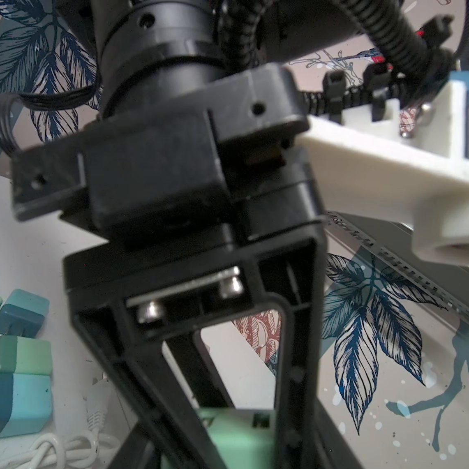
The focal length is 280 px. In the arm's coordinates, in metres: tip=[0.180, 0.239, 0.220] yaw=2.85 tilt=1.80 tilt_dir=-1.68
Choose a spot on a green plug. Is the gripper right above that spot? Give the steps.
Green plug: at (222, 442)
Going straight down, the gripper lands at: (231, 400)
Gap right in the image ≈ -0.002 m
Gap up in the image ≈ -0.016 m
Image right, in the arm's axes = (cos(yaw), sin(yaw)) = (cos(2.85), sin(2.85)) = (-0.958, 0.287)
Image up, in the arm's axes = (-sin(yaw), cos(yaw)) = (-0.287, -0.958)
Move = gap right · image right + gap up · image up = -0.002 · (-0.958, 0.287) + (-0.016) · (-0.287, -0.958) = (0.007, 0.015) m
Target = tip + move = (0.180, 0.239) + (0.007, 0.015) = (0.187, 0.254) m
Distance to move = √(0.007² + 0.015²) = 0.017 m
Lined up (within 0.02 m)? 0.017 < 0.02, so yes
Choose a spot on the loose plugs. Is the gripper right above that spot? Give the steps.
Loose plugs: at (19, 363)
Going straight down, the gripper lands at: (231, 400)
Gap right in the image ≈ -0.105 m
Gap up in the image ≈ 0.151 m
Image right, in the arm's axes = (cos(yaw), sin(yaw)) = (cos(2.85), sin(2.85)) = (-0.958, 0.287)
Image up, in the arm's axes = (-sin(yaw), cos(yaw)) = (-0.287, -0.958)
Move = gap right · image right + gap up · image up = -0.105 · (-0.958, 0.287) + 0.151 · (-0.287, -0.958) = (0.057, -0.175) m
Target = tip + move = (0.180, 0.239) + (0.057, -0.175) = (0.237, 0.064) m
Distance to move = √(0.057² + (-0.175)²) = 0.184 m
Lined up (within 0.02 m)? 0.184 ≥ 0.02, so no
